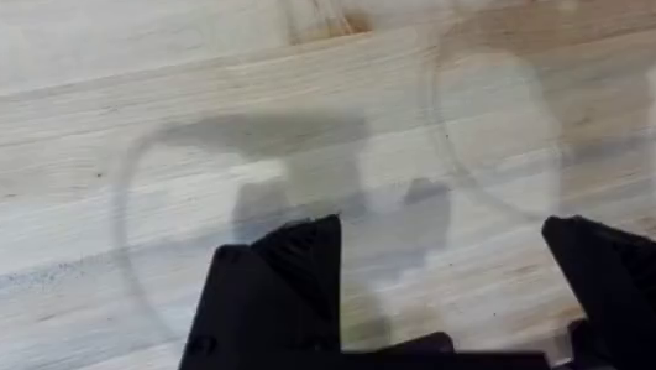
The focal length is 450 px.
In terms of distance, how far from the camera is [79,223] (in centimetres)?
37.6

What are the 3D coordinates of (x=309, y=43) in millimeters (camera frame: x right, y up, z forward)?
(-16, 122, 393)

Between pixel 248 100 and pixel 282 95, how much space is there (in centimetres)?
2.9

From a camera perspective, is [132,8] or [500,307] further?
[500,307]

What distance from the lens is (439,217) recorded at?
0.42m

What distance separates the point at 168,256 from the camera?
38.8 centimetres

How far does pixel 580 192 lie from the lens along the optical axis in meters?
0.44

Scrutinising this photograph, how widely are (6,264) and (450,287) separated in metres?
0.38

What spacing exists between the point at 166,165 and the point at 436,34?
265mm

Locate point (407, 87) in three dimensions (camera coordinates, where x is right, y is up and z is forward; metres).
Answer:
(0.072, 0.088, 0.408)

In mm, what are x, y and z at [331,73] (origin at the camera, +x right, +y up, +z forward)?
(4, 98, 397)

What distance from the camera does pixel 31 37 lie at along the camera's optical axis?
36.2 cm

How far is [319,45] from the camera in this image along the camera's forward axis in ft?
1.29

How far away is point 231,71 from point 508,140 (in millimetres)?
262

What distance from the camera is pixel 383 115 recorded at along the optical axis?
40.6cm

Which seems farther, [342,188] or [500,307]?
[500,307]

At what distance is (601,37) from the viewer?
0.43 meters

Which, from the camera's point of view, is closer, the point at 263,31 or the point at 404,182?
the point at 263,31

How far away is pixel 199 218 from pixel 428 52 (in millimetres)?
251

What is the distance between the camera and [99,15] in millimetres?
368

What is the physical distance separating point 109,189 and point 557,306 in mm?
435
